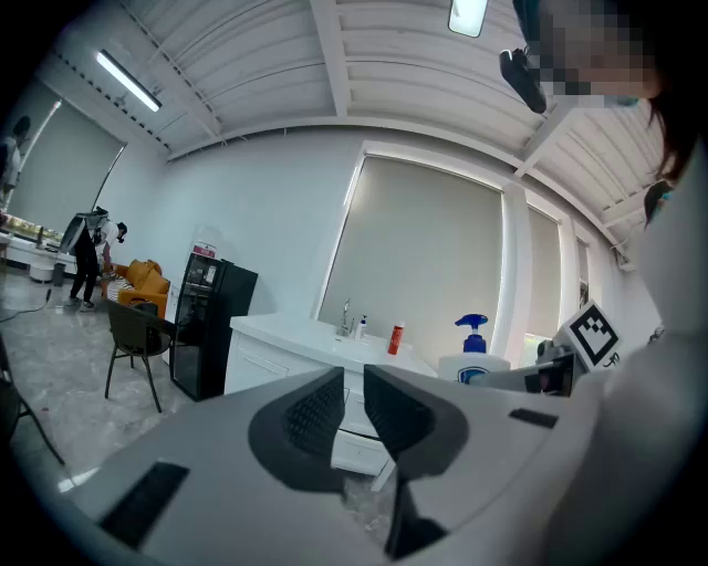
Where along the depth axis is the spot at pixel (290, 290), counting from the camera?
4.0 ft.
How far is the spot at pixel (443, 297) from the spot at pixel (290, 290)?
4.1 ft.
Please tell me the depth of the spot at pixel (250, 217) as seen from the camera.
4.5 ft.
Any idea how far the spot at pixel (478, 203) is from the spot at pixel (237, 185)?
8.5 ft.
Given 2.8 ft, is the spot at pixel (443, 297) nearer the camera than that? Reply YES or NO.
NO.
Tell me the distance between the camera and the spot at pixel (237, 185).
4.8 ft.
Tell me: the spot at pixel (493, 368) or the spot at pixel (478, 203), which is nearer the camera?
The spot at pixel (493, 368).
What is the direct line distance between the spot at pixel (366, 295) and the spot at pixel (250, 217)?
4.3 ft.
